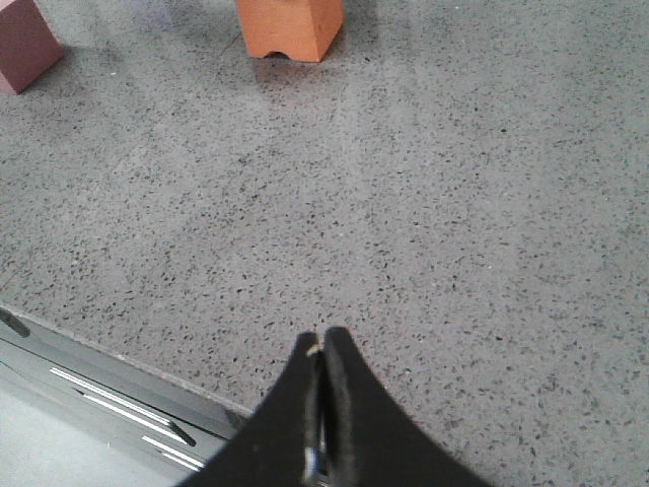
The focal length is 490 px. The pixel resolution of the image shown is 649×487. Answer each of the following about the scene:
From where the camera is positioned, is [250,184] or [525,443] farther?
[250,184]

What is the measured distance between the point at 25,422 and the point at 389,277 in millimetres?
1136

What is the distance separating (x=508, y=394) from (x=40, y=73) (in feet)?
1.448

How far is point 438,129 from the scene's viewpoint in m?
0.317

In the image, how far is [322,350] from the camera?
0.339ft

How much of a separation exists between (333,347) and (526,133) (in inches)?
9.77

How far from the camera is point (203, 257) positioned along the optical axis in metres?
0.277

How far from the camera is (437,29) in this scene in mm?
390

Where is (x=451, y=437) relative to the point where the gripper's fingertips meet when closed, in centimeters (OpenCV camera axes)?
(4.8, 4.9, 8.0)

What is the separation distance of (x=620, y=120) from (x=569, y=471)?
21.0 cm

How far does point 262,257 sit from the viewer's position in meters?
0.271

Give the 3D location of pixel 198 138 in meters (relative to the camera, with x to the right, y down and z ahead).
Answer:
(-0.091, -0.066, 0.347)

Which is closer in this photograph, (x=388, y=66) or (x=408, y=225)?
(x=408, y=225)

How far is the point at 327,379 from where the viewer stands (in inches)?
3.58

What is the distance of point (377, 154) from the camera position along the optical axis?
31.0 cm

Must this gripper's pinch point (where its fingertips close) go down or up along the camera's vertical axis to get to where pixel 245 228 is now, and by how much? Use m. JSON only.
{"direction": "up", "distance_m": 0.034}

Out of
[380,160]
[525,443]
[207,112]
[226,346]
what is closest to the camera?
[525,443]

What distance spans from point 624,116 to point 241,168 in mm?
235

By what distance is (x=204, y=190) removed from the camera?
312 millimetres

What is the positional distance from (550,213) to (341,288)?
0.117 metres

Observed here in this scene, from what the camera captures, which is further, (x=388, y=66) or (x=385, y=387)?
(x=388, y=66)

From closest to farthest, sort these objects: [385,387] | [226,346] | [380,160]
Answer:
[385,387]
[226,346]
[380,160]

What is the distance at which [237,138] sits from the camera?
0.341 meters

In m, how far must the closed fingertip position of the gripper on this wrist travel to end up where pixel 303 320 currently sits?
0.126

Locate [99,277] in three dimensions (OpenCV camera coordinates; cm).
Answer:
(-12.7, 2.5, 27.8)

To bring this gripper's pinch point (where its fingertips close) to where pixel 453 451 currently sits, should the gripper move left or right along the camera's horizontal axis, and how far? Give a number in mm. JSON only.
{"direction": "right", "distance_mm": 48}

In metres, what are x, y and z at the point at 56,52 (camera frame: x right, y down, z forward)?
(-0.238, -0.158, 0.439)
